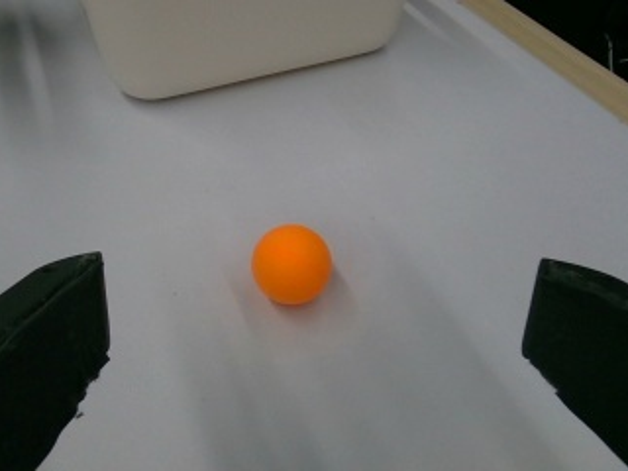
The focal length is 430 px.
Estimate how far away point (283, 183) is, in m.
0.270
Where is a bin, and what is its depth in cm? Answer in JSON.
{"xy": [240, 38], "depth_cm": 29.3}
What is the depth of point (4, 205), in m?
0.255
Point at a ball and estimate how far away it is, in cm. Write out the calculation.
Pixel: (293, 263)
Edge pixels: (292, 224), (292, 307)
Size in pixels = 307 - 224 = 83 px
Physical size ~ 4.0 cm
Depth = focal length * physical size / size in pixels = 430 * 4.0 / 83 = 20.7 cm
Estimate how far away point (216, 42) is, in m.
0.287
